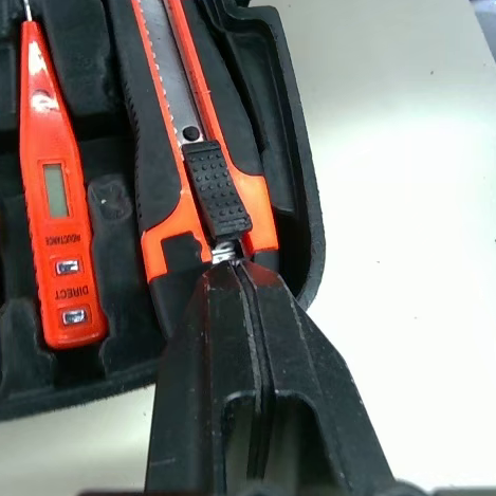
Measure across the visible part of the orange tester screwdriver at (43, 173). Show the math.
Real size ~ 1.6 cm
Opposite edges: (22, 177), (81, 167)
Apparent size = sqrt((81 - 22)**2 + (177 - 167)**2) = 60 px
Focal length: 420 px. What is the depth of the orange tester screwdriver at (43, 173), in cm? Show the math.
Distance from the camera = focal length * real size / apparent size = 420 * 1.6 / 60 = 11.2 cm
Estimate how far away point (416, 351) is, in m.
0.14
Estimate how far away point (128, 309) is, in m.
0.11
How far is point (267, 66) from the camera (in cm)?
13.3
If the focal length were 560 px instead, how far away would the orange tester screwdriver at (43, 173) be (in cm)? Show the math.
Distance from the camera = focal length * real size / apparent size = 560 * 1.6 / 60 = 14.9 cm
